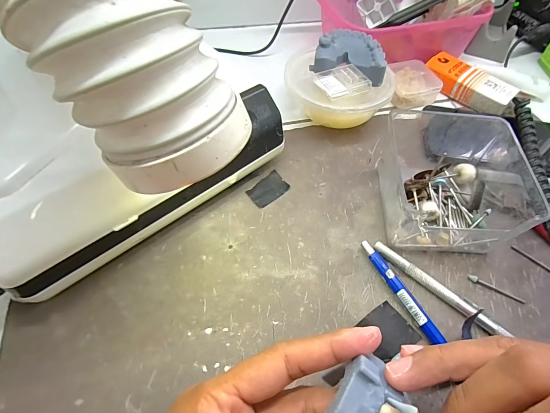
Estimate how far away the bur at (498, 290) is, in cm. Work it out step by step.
Edges: (467, 275), (523, 304)
Physical span ≈ 4.6 cm
Apparent span = √((523 − 467)² + (304 − 275)²) = 63 px
Focal length ≈ 320 px
Depth = focal length × physical span ÷ apparent span = 320 × 4.6 ÷ 63 = 23.4 cm
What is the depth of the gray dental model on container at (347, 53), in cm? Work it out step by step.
Edges: (316, 48), (387, 65)
Physical span ≈ 6.9 cm
Apparent span = √((387 − 316)² + (65 − 48)²) = 73 px
Depth = focal length × physical span ÷ apparent span = 320 × 6.9 ÷ 73 = 30.2 cm
